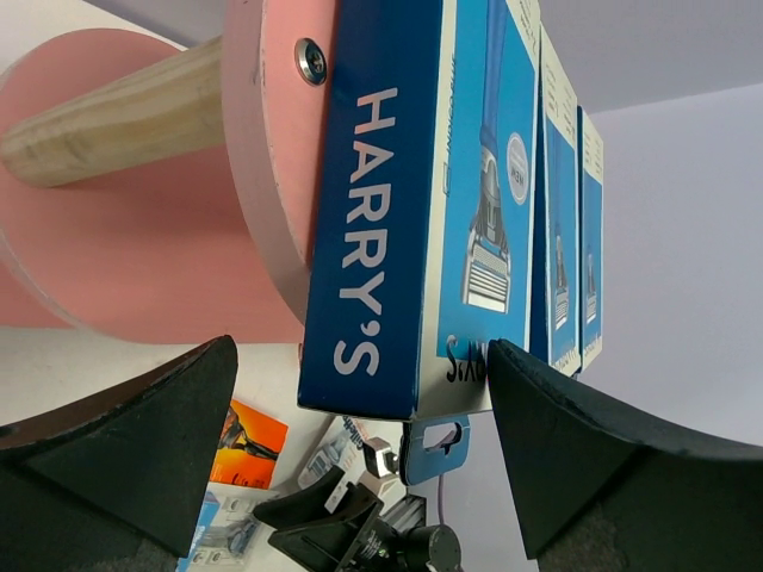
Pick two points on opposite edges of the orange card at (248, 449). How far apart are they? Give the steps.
Actual span: about 8.4 cm
Edge pixels: (238, 484), (260, 412)
Span in the image = sqrt((260 - 238)^2 + (484 - 412)^2) = 75 px
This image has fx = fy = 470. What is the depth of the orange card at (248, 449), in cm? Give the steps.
Distance = focal length * actual span / span in the image = 470 * 8.4 / 75 = 52.6 cm
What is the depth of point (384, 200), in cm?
12.2
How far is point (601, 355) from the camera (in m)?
0.788
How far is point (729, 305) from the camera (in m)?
0.699
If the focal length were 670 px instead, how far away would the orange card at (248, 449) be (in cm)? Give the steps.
Distance = focal length * actual span / span in the image = 670 * 8.4 / 75 = 75.0 cm
